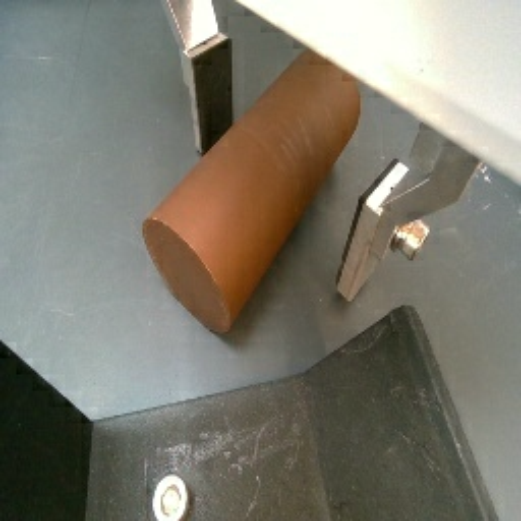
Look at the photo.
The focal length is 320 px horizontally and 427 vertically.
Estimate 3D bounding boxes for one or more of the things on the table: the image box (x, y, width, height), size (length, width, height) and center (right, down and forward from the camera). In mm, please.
- brown cylinder: [142, 51, 218, 281]; [100, 36, 40]; [4, -24, 133] mm

